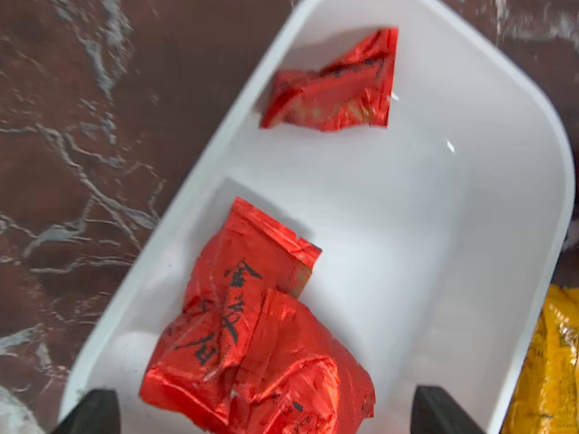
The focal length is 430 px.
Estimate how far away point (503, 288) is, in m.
0.217
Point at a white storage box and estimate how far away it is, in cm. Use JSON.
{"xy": [434, 203], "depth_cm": 26.5}
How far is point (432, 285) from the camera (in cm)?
25.2
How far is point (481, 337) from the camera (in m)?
0.211
